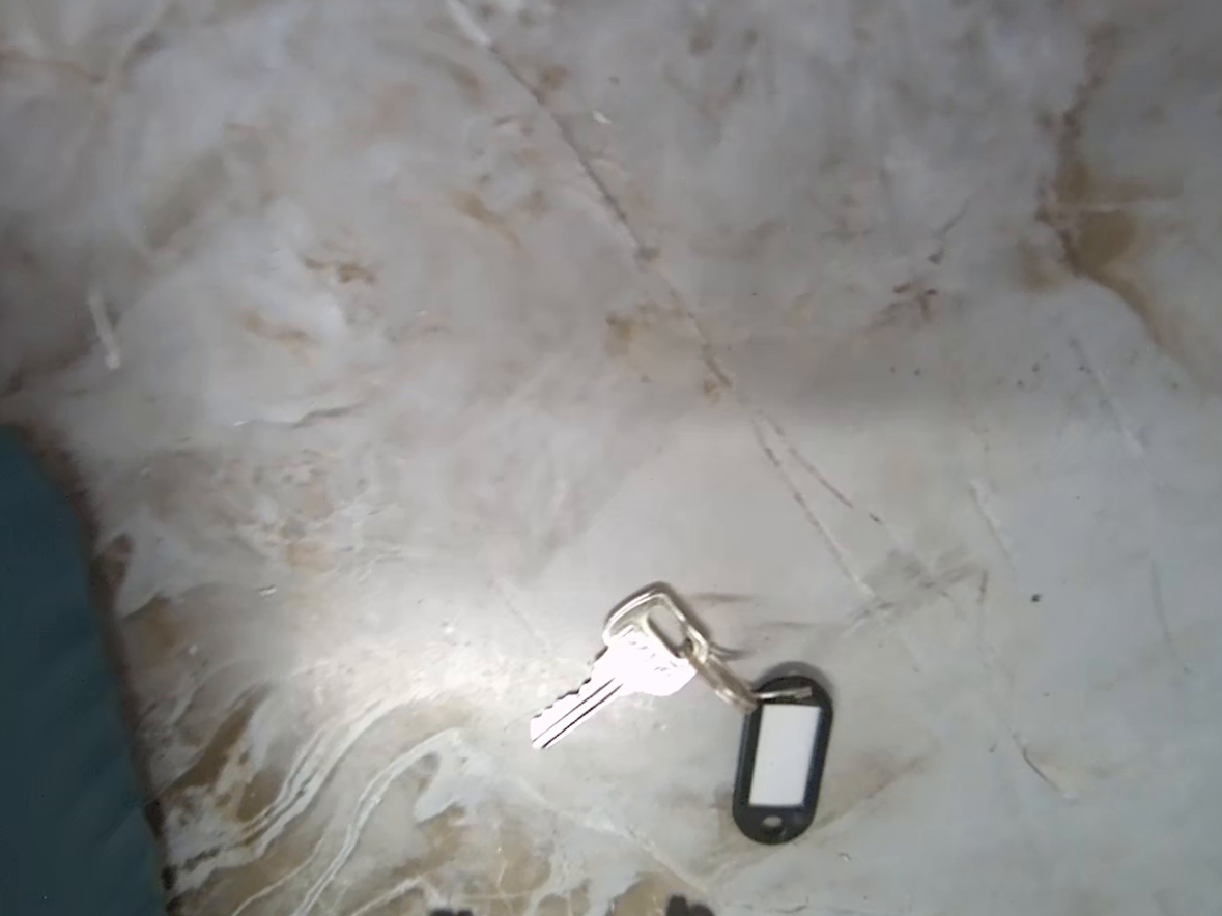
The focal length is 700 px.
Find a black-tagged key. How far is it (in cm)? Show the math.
Pixel: (784, 742)
Edges: (740, 751), (823, 765)
Apparent size = √((823 − 740)² + (765 − 751)²) = 84 px
Actual size ≈ 2.2 cm
Depth = focal length × actual size / apparent size = 700 × 2.2 / 84 = 18.3 cm
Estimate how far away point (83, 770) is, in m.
0.16
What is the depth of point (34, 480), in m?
0.16
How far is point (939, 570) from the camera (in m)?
0.17
